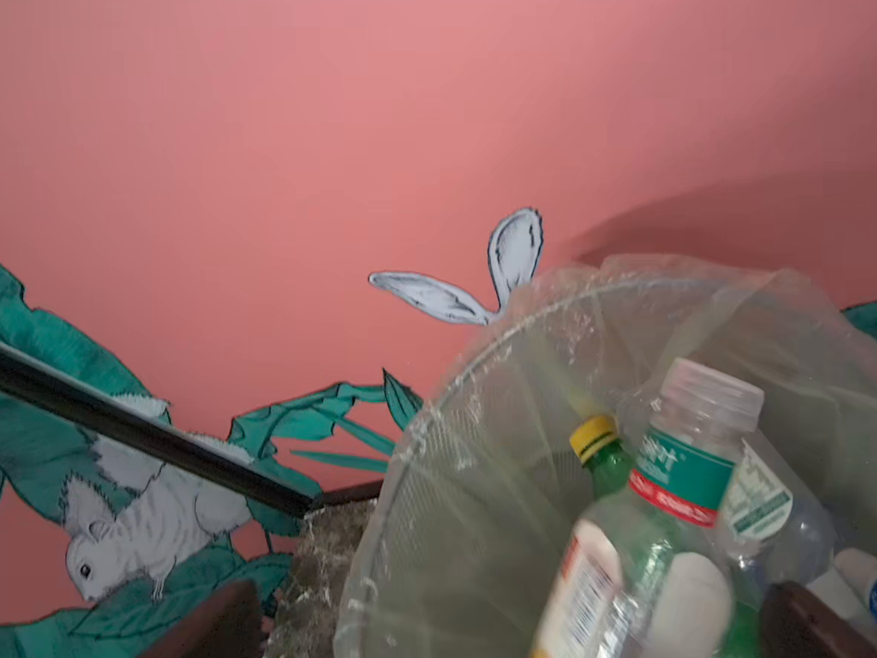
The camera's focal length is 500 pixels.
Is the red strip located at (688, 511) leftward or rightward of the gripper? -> right
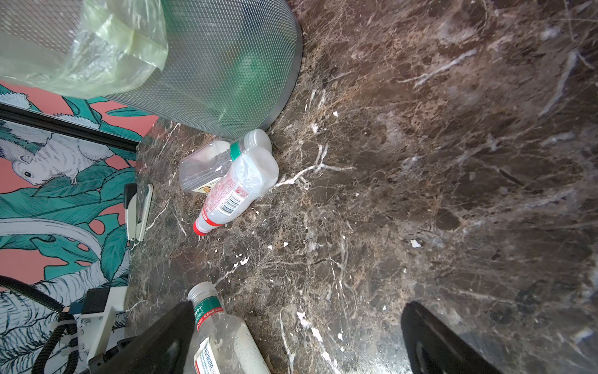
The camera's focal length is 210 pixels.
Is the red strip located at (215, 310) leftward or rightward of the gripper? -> left
